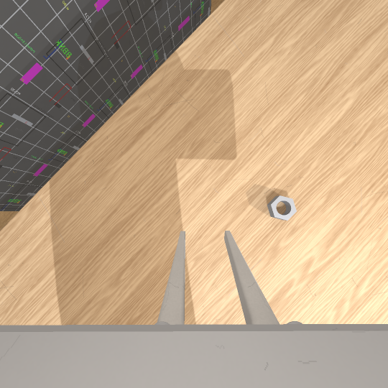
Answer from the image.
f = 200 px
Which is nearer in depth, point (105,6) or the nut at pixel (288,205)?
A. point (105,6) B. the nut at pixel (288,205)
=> B
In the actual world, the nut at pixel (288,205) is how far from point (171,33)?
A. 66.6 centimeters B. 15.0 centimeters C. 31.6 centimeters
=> A
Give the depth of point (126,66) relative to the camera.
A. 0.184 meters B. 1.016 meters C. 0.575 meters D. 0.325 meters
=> C
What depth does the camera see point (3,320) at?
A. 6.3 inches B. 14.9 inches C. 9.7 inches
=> C
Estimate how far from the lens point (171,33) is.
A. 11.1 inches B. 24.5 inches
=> B
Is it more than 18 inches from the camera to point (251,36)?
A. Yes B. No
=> B
